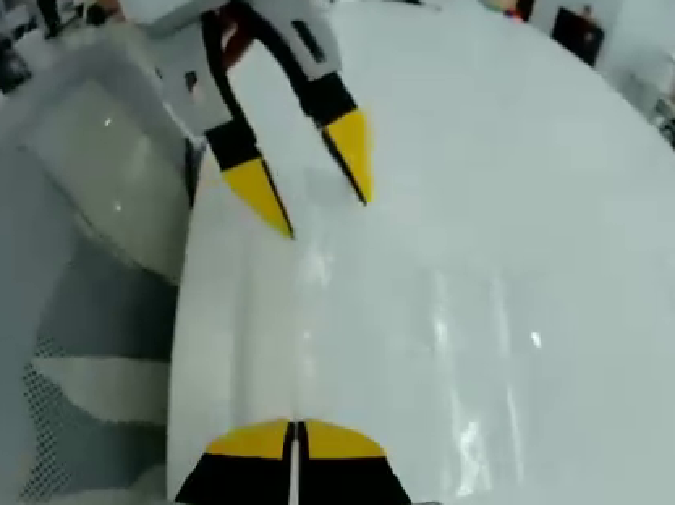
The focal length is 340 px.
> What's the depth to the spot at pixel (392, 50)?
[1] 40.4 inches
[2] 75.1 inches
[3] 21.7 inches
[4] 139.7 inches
3
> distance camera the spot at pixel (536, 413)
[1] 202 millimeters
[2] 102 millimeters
1
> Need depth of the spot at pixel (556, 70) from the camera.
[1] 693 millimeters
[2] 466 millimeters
1
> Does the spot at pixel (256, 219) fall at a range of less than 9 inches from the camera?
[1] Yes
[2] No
2
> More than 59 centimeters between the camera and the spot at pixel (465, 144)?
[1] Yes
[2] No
2
